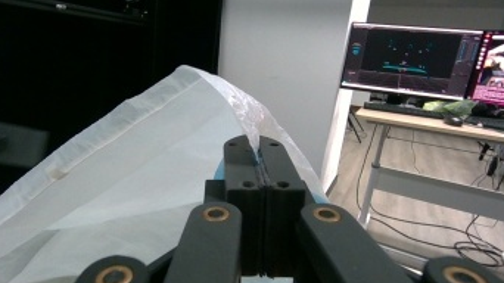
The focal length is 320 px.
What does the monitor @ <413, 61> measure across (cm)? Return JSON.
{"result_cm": 33.9}

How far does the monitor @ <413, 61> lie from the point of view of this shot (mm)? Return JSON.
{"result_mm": 1645}

